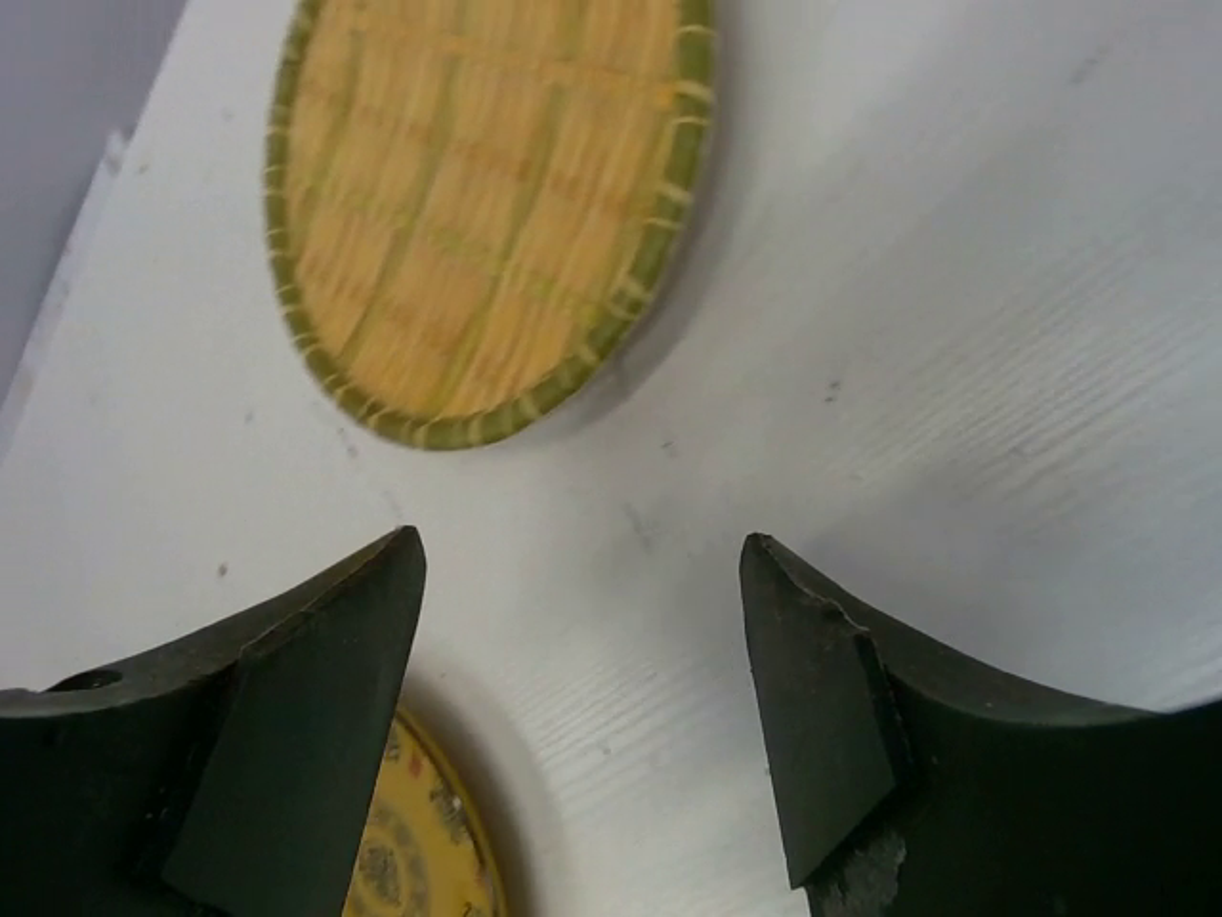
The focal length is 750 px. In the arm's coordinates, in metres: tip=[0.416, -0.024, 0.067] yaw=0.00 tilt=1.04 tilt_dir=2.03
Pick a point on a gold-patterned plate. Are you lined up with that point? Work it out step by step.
Gold-patterned plate: at (426, 864)
Going straight down, the gripper lands at: (708, 536)
Offset right in the image: about -0.106 m
Offset up in the image: about -0.118 m
Image right, in the arm's axes = (cos(yaw), sin(yaw)) = (cos(0.00), sin(0.00)) = (1.000, 0.000)
Image up, in the arm's axes = (-sin(yaw), cos(yaw)) = (0.000, 1.000)
Move = offset right * image right + offset up * image up = -0.106 * (1.000, 0.000) + (-0.118) * (0.000, 1.000) = (-0.106, -0.118) m
Goal = tip + move = (0.416, -0.024) + (-0.106, -0.118) = (0.310, -0.142) m
Distance to move = sqrt((-0.106)^2 + (-0.118)^2) = 0.159 m
Lined up (within 0.02 m)? 0.159 >= 0.02, so no
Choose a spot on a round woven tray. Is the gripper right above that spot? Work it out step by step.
Round woven tray: at (485, 161)
Going straight down, the gripper lands at: (708, 536)
Offset right in the image: about -0.068 m
Offset up in the image: about 0.107 m
Image right, in the arm's axes = (cos(yaw), sin(yaw)) = (cos(0.00), sin(0.00)) = (1.000, 0.000)
Image up, in the arm's axes = (-sin(yaw), cos(yaw)) = (0.000, 1.000)
Move = offset right * image right + offset up * image up = -0.068 * (1.000, 0.000) + 0.107 * (0.000, 1.000) = (-0.068, 0.107) m
Goal = tip + move = (0.416, -0.024) + (-0.068, 0.107) = (0.348, 0.083) m
Distance to move = sqrt((-0.068)^2 + 0.107^2) = 0.127 m
Lined up (within 0.02 m)? 0.127 >= 0.02, so no
